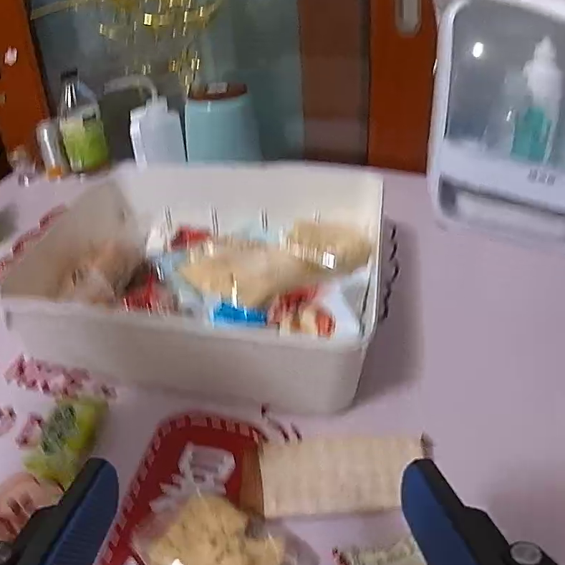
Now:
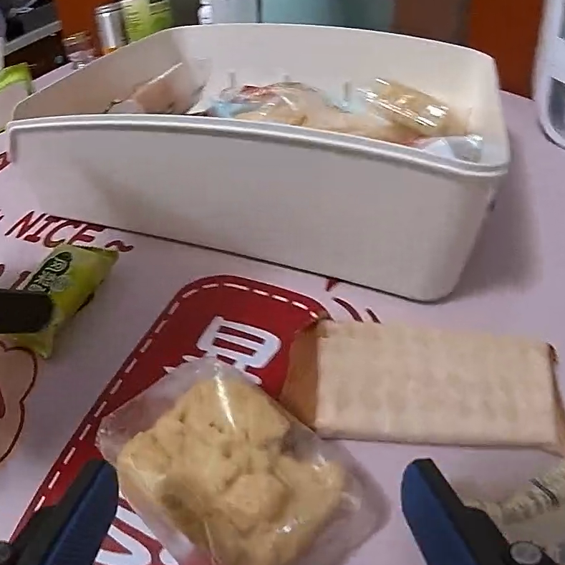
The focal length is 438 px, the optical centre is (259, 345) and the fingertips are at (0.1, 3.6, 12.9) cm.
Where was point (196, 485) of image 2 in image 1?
[199, 564]
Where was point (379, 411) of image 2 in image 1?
[304, 500]
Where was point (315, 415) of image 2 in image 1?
[263, 509]
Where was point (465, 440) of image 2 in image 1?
[362, 510]
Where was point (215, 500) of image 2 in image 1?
out of view
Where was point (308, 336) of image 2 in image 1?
[253, 454]
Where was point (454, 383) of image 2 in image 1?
[352, 475]
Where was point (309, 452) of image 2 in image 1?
[262, 534]
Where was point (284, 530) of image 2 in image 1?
out of view
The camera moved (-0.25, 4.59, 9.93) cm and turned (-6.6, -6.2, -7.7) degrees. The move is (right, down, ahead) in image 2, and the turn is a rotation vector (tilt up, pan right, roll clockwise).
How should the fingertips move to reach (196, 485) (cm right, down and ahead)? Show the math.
Match in image 1: (199, 564)
Lens distortion: too large to triangulate
Depth by eye ≈ 13.6 cm
Right of the camera ≈ -2.1 cm
Down from the camera ≈ 4.5 cm
From the fingertips = (right, down, depth) - fingertips = (-2.1, 4.5, 13.6) - (0.1, 3.6, 12.9) = (-2.2, 0.9, 0.7) cm
Between the fingers? maybe
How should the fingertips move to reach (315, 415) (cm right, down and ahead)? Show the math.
Match in image 1: (263, 509)
Lens distortion: too large to triangulate
Depth by eye ≈ 17.1 cm
Right of the camera = (x - centre x) × depth / focal length = (315 - 259) × 17.1 / 438 = 2.2 cm
Down from the camera = (y - centre y) × depth / focal length = (415 - 345) × 17.1 / 438 = 2.7 cm
From the fingertips = (right, down, depth) - fingertips = (2.2, 2.7, 17.1) - (0.1, 3.6, 12.9) = (2.1, -0.9, 4.2) cm
Between the fingers? no
